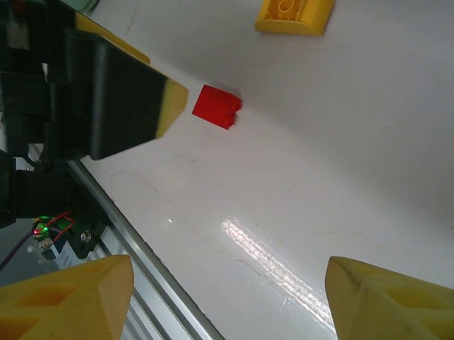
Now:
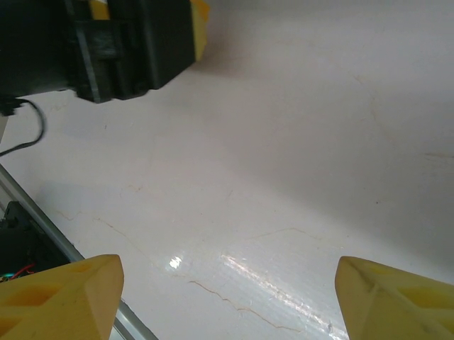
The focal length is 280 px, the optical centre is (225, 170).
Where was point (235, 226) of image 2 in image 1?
[294, 217]
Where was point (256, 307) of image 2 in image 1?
[303, 296]
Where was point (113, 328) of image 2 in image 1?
[149, 285]
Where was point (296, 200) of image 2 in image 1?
[365, 206]
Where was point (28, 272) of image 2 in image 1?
[65, 218]
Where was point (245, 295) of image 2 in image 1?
[293, 283]
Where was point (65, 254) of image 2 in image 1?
[103, 208]
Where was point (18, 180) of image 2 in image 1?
hidden
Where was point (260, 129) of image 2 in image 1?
[338, 128]
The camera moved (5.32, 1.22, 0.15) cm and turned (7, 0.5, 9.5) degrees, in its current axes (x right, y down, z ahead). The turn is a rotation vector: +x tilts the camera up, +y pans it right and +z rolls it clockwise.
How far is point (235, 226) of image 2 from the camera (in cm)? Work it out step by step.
In image 1: (294, 217)
Lens distortion: small
Corrected for the turn = (294, 217) rotated by (-7, -0.5, -9.5) degrees = (303, 240)
Parallax in x = 303 - 235 = 68 px
Pixels from centre = 303 - 225 = 78 px
Depth = (focal length * move right - pixels from centre * move ahead) / parallax = (280 * 5.32 - 78 * 0.15) / 68 = (1489.6 - 11.7) / 68 = 1477.9 / 68 = 21.7 cm
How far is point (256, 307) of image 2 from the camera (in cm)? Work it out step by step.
In image 1: (303, 296)
Lens distortion: small
Corrected for the turn = (303, 296) rotated by (-7, -0.5, -9.5) degrees = (329, 323)
Parallax in x = 329 - 256 = 73 px
Pixels from centre = 329 - 225 = 104 px
Depth = (focal length * move right - pixels from centre * move ahead) / parallax = (280 * 5.32 - 104 * 0.15) / 73 = (1489.6 - 15.6) / 73 = 1474 / 73 = 20.2 cm
